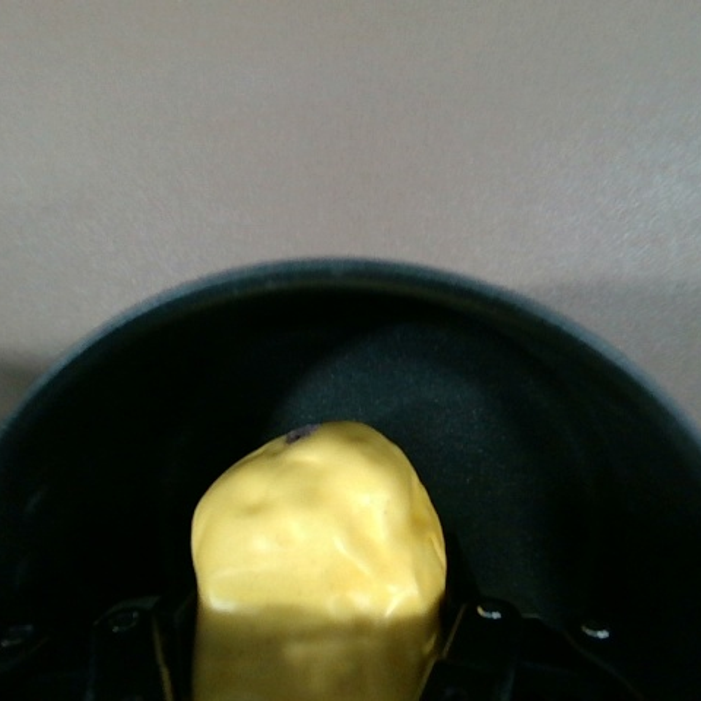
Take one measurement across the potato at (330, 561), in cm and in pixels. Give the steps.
Actual size ≈ 5.5 cm
Edges: (193, 561), (446, 561)
Size in pixels = 446 − 193 = 253 px
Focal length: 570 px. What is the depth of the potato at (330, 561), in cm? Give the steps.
Depth = focal length × actual size ÷ size in pixels = 570 × 5.5 ÷ 253 = 12.4 cm
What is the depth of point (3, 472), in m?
0.11
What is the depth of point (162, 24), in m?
0.18
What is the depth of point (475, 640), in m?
0.10
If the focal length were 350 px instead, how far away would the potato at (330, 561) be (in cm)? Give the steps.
Depth = focal length × actual size ÷ size in pixels = 350 × 5.5 ÷ 253 = 7.6 cm
